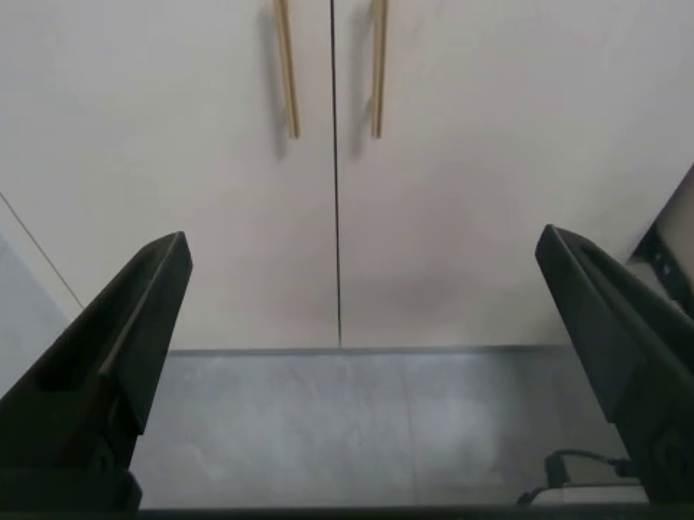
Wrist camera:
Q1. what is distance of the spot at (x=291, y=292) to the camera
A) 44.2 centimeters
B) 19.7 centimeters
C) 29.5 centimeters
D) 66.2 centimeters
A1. D

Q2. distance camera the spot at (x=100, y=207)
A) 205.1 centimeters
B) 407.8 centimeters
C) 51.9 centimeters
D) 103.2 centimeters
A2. C

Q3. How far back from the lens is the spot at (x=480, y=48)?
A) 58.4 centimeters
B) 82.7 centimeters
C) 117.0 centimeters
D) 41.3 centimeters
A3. D

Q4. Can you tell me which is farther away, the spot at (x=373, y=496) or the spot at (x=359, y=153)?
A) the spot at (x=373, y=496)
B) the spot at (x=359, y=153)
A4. A

